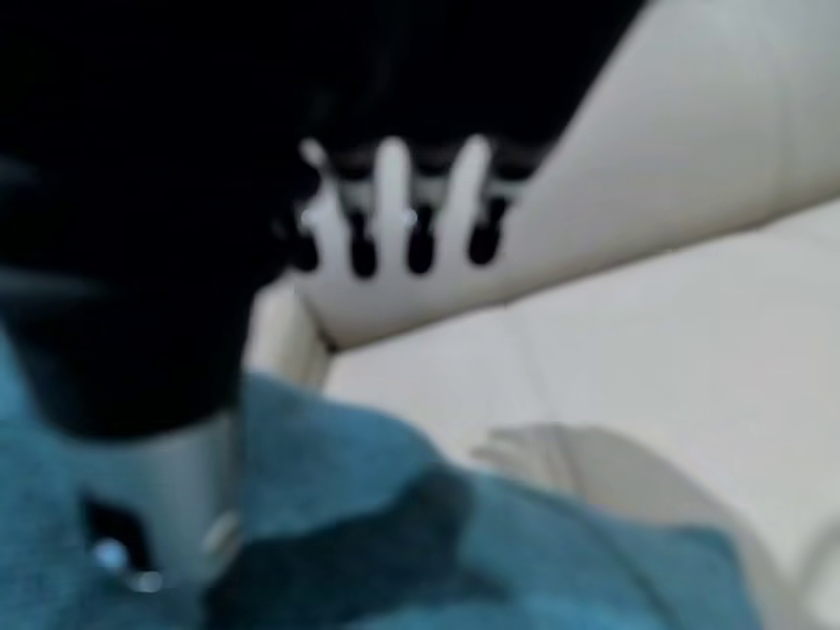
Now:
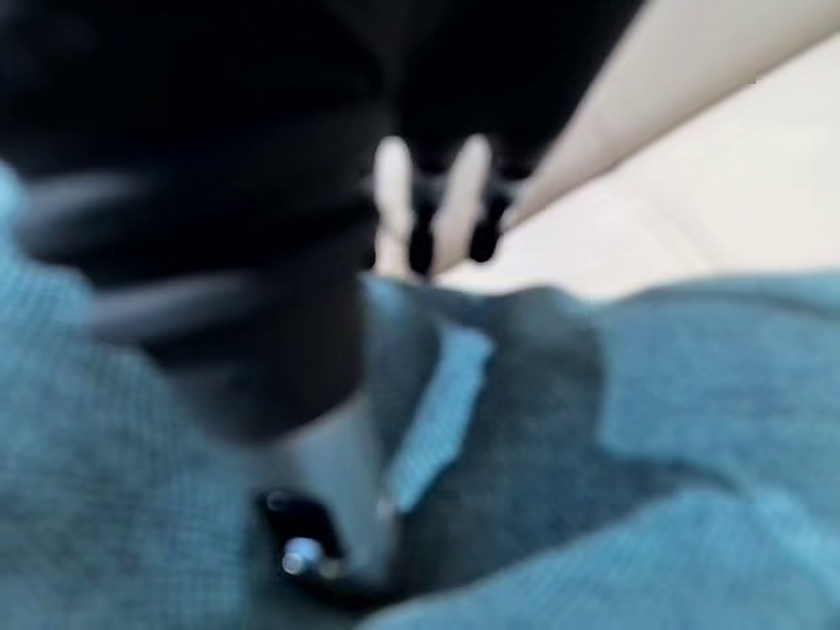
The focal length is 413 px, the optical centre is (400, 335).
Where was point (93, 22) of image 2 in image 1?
on the gripper
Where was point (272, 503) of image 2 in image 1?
on the gripper
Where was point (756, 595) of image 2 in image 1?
out of view
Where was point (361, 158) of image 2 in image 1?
on the gripper
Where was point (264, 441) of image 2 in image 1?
on the gripper
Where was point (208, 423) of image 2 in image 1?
on the gripper
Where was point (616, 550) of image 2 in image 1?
out of view
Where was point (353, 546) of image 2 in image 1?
moved
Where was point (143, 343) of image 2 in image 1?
on the gripper
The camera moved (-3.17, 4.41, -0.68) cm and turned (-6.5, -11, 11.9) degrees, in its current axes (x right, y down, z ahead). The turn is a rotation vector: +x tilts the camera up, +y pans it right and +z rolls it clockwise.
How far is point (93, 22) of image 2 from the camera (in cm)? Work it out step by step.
In image 1: it moves with the camera, so can't triangulate
Depth: about 3.7 cm
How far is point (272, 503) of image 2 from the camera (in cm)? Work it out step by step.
In image 1: it moves with the camera, so can't triangulate
Depth: about 7.8 cm
